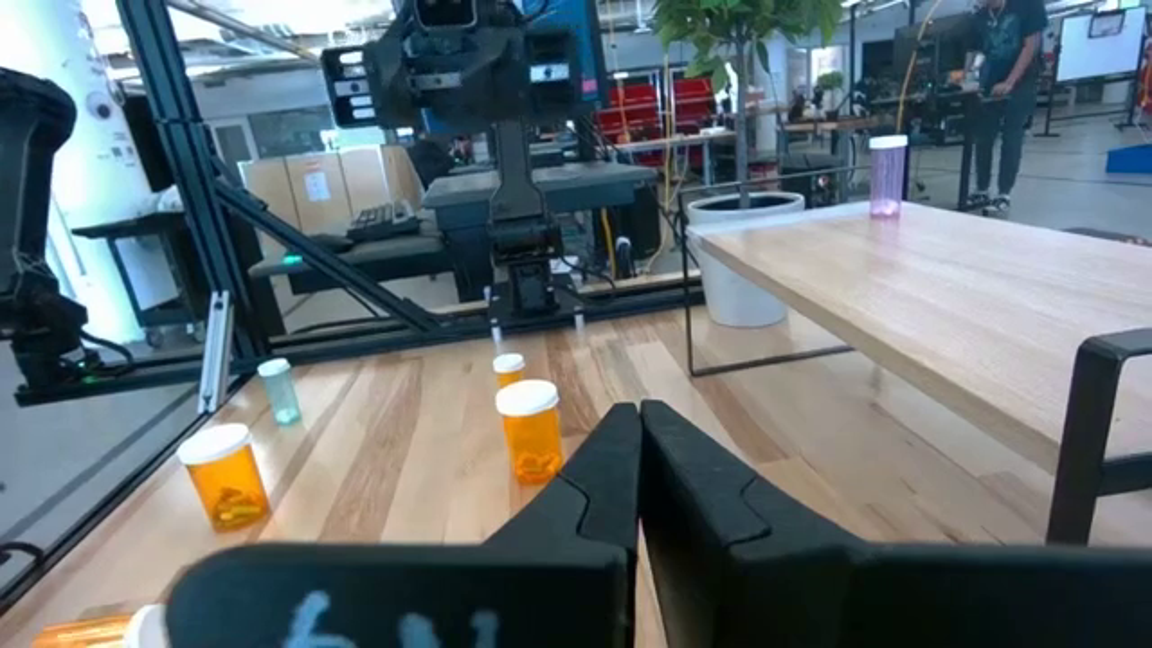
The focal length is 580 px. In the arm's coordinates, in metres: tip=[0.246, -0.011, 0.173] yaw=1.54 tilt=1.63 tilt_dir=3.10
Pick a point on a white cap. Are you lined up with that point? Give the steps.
White cap: at (530, 396)
Going straight down, the gripper lands: below the image
Error right in the image: about -0.065 m
Error up in the image: about 0.290 m
Image right, in the arm's axes = (cos(yaw), sin(yaw)) = (cos(1.54), sin(1.54)) = (0.031, 1.000)
Image up, in the arm's axes = (-sin(yaw), cos(yaw)) = (-1.000, 0.031)
Move = error right * image right + error up * image up = -0.065 * (0.031, 1.000) + 0.290 * (-1.000, 0.031) = (-0.292, -0.056) m
Goal = tip + move = (0.246, -0.011) + (-0.292, -0.056) = (-0.046, -0.067) m
Length of the move = sqrt((-0.292)^2 + (-0.056)^2) = 0.297 m
Lined up (within 0.02 m)? 0.297 >= 0.02, so no
